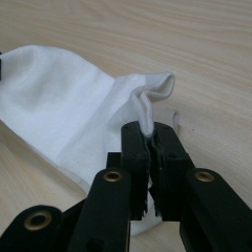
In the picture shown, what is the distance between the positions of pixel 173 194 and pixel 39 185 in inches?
5.59

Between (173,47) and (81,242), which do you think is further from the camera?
(173,47)

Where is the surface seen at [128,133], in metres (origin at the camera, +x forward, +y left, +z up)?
(0.092, -0.001, -0.003)

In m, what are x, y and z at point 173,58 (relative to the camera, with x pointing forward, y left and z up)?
(0.208, -0.043, 0.062)

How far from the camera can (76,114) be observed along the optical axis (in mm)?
175

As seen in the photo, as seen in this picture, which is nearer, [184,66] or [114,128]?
[114,128]

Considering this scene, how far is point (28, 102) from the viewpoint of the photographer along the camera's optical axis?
178 mm

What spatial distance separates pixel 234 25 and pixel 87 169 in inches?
7.16

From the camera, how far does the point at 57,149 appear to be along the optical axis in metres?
0.167

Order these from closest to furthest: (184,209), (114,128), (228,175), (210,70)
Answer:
(184,209) < (114,128) < (228,175) < (210,70)

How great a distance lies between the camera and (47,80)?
0.178 meters

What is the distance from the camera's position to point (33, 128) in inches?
6.98

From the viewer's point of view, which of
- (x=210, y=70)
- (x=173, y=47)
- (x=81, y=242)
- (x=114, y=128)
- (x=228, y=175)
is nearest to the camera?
(x=81, y=242)

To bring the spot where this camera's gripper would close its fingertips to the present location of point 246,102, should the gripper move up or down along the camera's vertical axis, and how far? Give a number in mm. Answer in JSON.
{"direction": "up", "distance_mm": 24}

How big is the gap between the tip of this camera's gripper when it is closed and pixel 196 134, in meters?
0.071

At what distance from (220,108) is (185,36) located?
87 mm

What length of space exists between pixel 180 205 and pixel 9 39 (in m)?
0.321

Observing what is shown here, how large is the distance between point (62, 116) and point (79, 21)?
15.6cm

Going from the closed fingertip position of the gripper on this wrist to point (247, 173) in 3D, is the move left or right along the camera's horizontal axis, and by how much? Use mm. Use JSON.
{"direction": "right", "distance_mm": 69}

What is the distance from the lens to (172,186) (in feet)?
0.245

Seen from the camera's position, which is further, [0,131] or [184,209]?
[0,131]

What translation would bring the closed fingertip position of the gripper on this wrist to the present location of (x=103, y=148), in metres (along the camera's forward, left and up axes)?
(0.026, 0.022, -0.007)

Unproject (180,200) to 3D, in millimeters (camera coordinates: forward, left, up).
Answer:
(75, -18, -24)

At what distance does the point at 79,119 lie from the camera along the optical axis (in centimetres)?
17.3

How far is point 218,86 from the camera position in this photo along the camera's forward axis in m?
0.182

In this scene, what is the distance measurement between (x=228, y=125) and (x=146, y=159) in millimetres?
111

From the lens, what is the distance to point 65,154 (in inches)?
6.32
